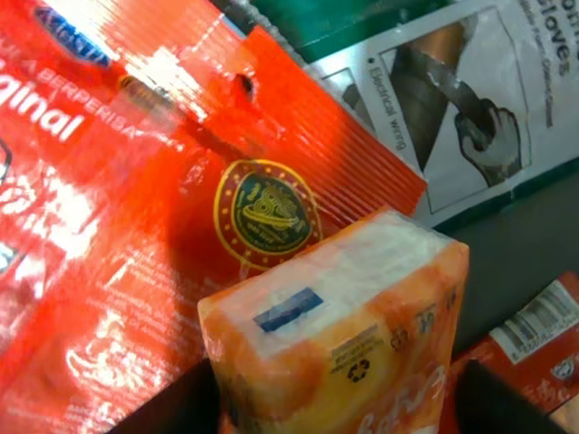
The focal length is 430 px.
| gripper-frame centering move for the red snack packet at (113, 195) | 44 millimetres left; 41 millimetres up |
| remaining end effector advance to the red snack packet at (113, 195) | 9 millimetres |
